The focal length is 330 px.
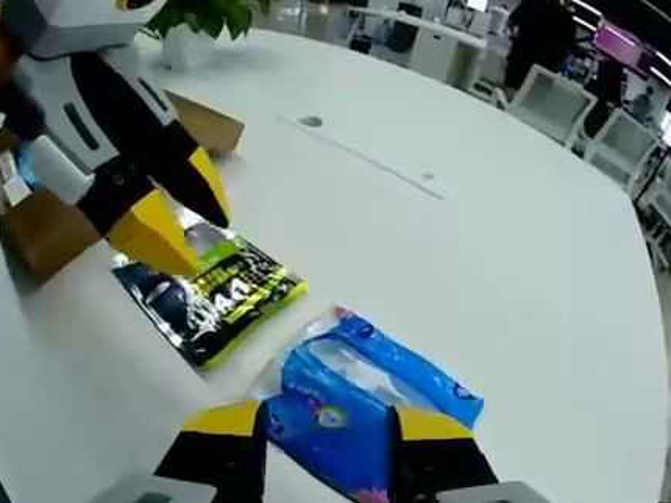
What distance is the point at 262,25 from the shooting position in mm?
3909

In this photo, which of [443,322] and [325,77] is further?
[325,77]

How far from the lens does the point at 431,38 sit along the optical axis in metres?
2.49

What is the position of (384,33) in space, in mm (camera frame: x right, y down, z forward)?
(706, -3013, 3828)

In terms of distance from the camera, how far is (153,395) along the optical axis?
0.20m

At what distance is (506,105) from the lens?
163.1 centimetres

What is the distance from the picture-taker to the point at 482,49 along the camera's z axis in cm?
239.1

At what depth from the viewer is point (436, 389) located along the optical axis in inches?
7.13

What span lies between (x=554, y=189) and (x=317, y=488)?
62.1 centimetres

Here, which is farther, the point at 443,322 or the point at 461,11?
the point at 461,11

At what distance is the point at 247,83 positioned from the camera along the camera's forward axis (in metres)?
0.62

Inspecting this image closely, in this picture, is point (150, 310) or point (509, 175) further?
point (509, 175)

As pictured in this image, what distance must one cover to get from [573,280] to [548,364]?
0.16m

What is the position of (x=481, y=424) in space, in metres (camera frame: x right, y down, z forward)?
(0.118, 0.138, 0.220)

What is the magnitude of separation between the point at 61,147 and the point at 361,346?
7.35 inches

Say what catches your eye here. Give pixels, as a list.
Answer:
- cable-port strip (372, 150)

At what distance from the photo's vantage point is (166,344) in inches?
8.96

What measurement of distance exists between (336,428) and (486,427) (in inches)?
5.50
